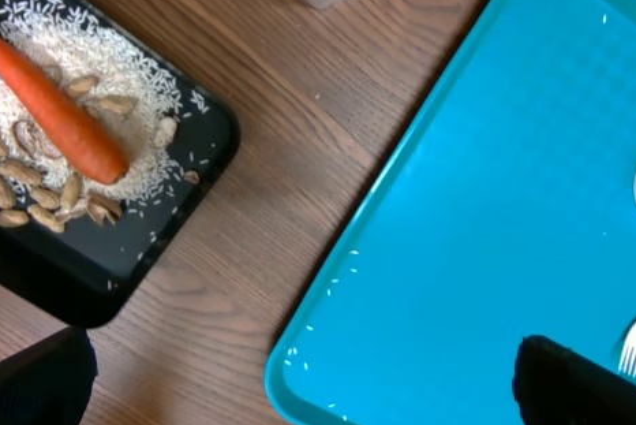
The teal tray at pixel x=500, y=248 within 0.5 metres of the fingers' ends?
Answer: Yes.
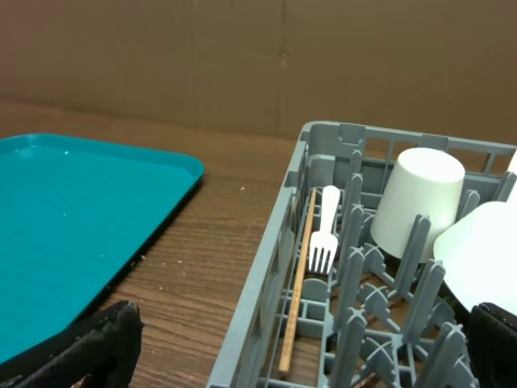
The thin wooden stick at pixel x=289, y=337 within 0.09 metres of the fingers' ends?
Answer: No.
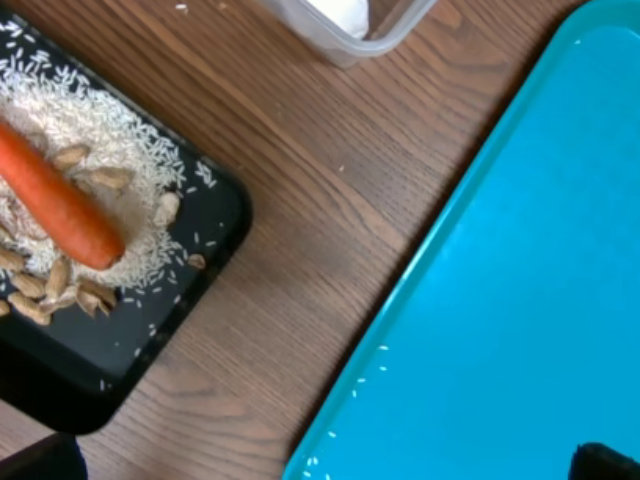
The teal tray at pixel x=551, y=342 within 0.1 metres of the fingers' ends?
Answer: No.
